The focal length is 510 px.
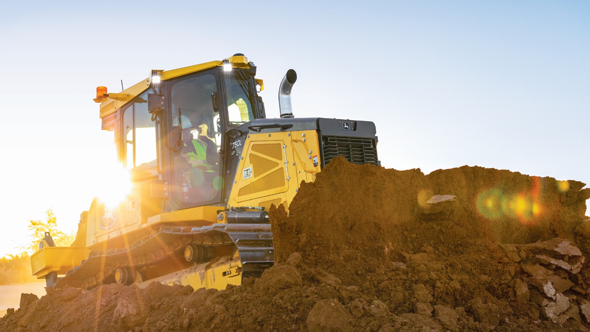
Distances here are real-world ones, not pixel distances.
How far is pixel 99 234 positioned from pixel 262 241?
410 cm

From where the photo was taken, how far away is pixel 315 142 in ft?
19.5

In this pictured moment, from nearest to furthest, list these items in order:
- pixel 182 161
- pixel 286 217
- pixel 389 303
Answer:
pixel 389 303
pixel 286 217
pixel 182 161

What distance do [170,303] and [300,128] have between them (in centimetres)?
252

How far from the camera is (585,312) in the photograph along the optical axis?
4.15m

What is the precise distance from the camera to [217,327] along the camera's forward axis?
154 inches

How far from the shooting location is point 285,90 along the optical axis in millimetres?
6668

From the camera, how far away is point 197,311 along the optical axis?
4.21 meters

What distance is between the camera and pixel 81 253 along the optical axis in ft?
29.4

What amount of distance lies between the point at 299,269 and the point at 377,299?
70cm

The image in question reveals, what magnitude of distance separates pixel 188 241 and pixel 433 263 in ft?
10.7

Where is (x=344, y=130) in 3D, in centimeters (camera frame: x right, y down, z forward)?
(61, -43, 618)

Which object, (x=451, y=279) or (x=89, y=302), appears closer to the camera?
(x=451, y=279)

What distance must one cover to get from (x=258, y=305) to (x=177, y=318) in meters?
0.82

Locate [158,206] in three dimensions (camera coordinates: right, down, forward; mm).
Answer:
(-1957, 584, 7258)

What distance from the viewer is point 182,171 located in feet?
23.6

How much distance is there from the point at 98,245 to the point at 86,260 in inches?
22.0

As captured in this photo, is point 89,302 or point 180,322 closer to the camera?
point 180,322

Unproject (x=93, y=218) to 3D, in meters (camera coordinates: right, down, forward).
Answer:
(-3.38, 0.89, 8.52)

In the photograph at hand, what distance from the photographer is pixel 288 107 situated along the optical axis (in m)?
6.73

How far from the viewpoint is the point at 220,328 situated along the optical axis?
3.91 m

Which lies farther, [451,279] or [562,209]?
[562,209]

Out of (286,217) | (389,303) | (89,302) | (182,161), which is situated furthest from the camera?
(182,161)
